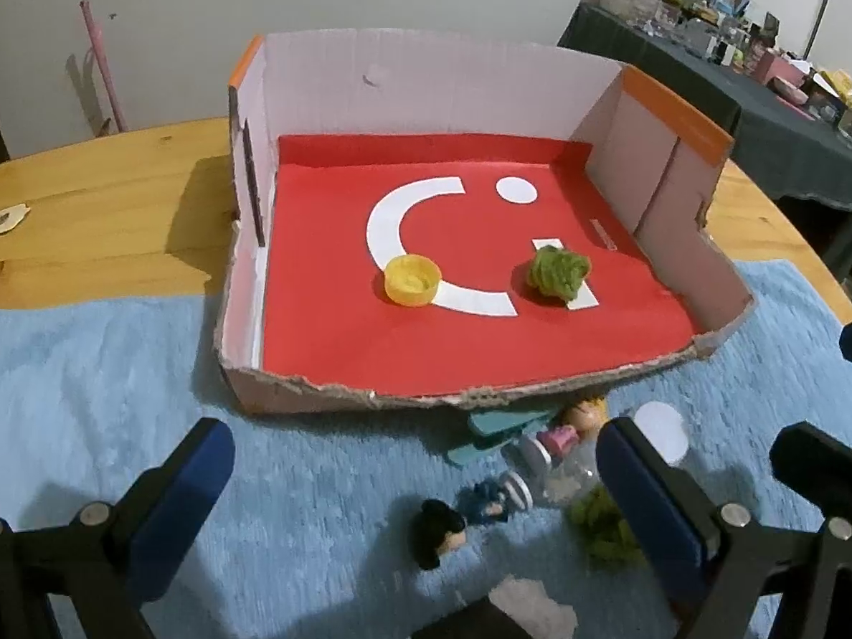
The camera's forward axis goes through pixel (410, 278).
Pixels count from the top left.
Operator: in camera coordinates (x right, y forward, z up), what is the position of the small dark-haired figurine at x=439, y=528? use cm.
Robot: (1.0, 14.9, -8.8)
